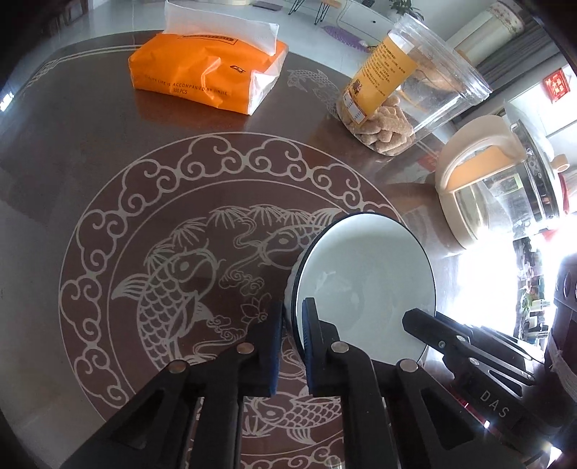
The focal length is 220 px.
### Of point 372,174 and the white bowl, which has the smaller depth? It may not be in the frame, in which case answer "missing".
the white bowl

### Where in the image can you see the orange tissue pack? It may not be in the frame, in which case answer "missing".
206,78

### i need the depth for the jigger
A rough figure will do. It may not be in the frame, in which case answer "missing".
missing

